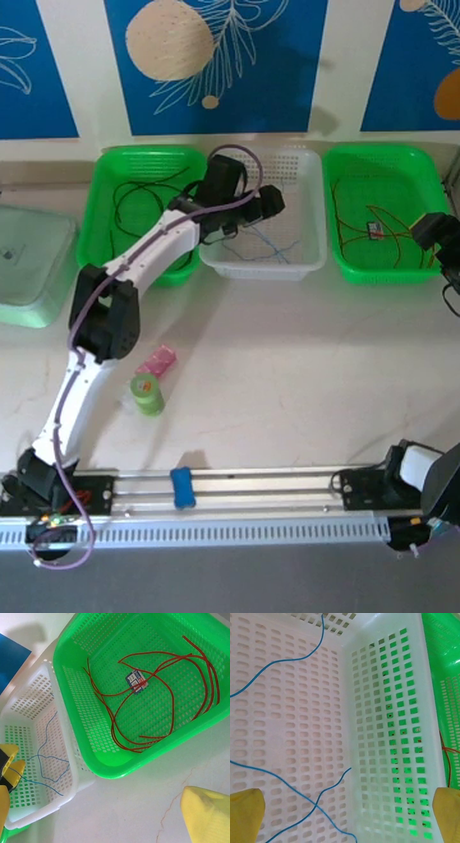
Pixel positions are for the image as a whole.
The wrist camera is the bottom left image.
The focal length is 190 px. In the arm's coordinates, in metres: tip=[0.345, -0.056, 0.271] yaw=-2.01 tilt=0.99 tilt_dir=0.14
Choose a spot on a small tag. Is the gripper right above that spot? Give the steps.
Small tag: at (136, 680)
Where the gripper would land: (204, 790)
Error right in the image ≈ -0.093 m
Error up in the image ≈ 0.221 m
Image right, in the arm's axes = (cos(yaw), sin(yaw)) = (cos(-2.01), sin(-2.01)) = (-0.425, -0.905)
Image up, in the arm's axes = (-sin(yaw), cos(yaw)) = (0.905, -0.425)
Move = error right * image right + error up * image up = -0.093 * (-0.425, -0.905) + 0.221 * (0.905, -0.425) = (0.240, -0.010) m
New position = tip + move = (0.345, -0.056) + (0.240, -0.010) = (0.585, -0.066) m
Distance to move = sqrt(0.240^2 + (-0.010)^2) = 0.240 m
Lined up (within 0.02 m)? 0.240 >= 0.02, so no
